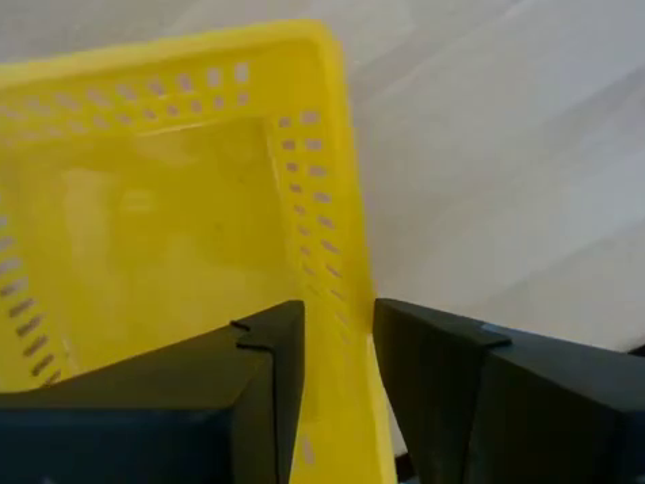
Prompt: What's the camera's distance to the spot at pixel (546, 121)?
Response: The depth is 15.2 centimeters.

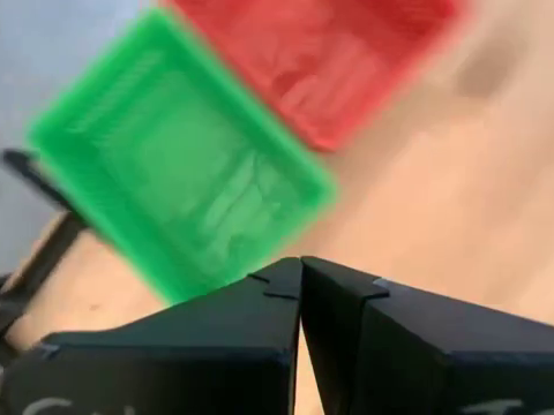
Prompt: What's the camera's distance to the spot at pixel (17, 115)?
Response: The depth is 123.5 centimeters.

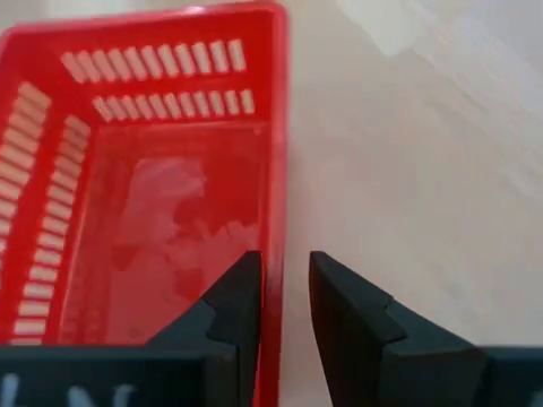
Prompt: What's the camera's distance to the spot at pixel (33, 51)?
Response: The depth is 14.2 centimeters.

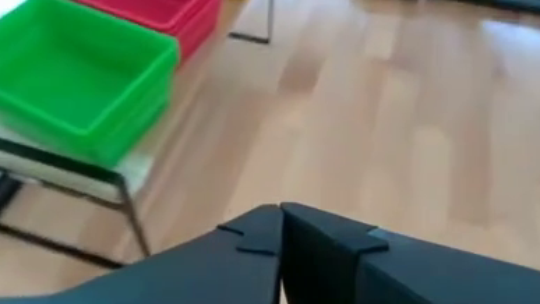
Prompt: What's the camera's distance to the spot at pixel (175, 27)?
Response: The depth is 37.5 centimeters.

